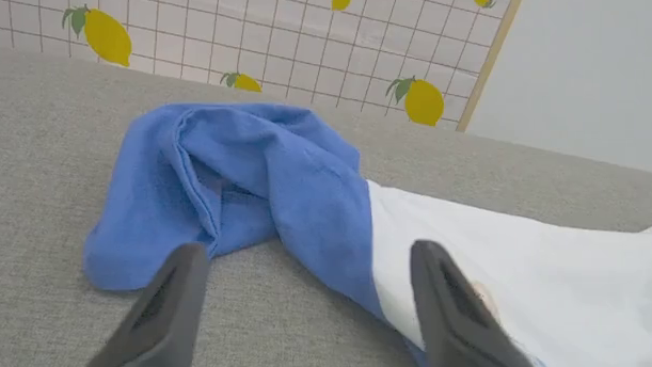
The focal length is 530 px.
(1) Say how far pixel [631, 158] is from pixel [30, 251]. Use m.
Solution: 1.422
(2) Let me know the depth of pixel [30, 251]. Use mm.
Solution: 236
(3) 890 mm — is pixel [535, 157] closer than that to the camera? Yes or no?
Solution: Yes
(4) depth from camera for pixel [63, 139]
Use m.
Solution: 0.321
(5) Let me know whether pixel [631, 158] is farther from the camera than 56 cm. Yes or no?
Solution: Yes
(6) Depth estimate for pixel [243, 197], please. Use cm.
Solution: 28.0
